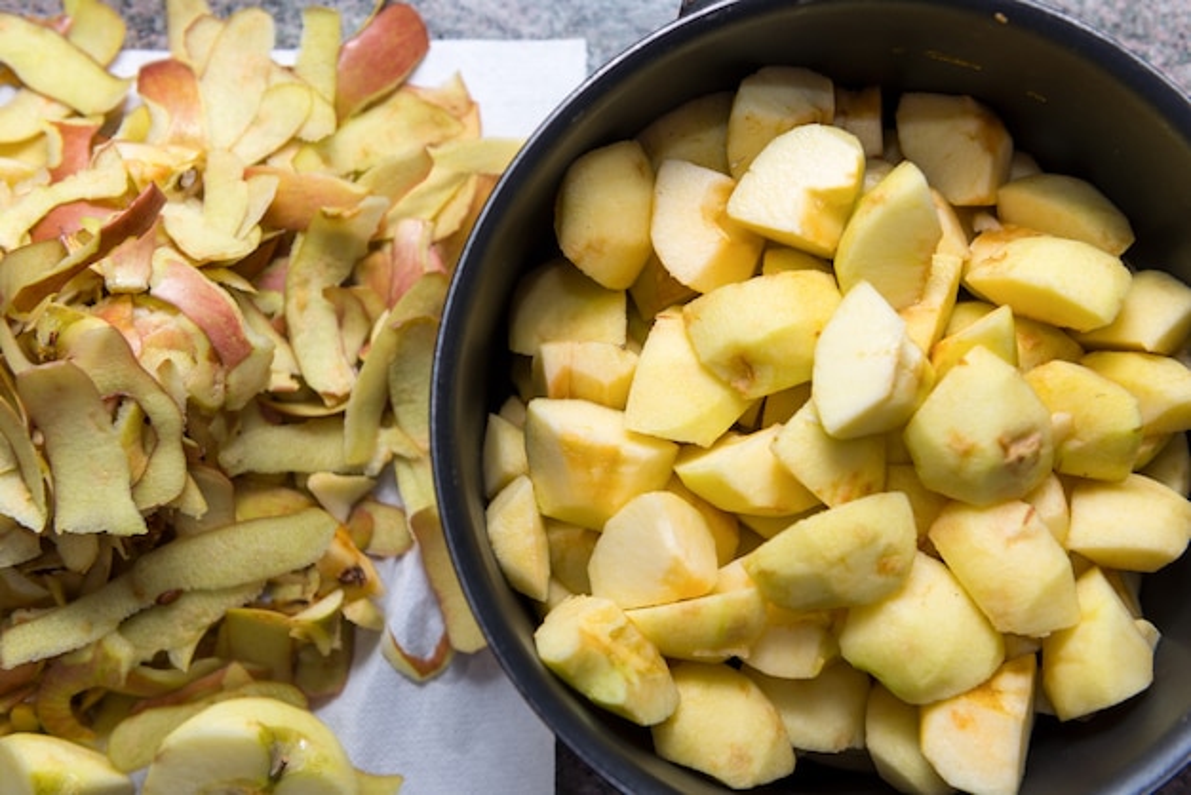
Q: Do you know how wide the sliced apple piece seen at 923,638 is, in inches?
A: 1.6 inches
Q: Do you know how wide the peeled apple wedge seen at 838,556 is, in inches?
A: 1.1 inches
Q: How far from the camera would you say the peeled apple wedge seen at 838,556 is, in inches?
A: 21.4 inches
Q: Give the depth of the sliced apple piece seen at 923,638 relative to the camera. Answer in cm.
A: 55.0 centimeters
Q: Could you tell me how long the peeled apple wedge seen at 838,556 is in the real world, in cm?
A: 4.7 centimeters
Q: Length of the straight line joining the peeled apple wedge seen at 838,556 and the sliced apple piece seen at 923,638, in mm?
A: 35 millimeters
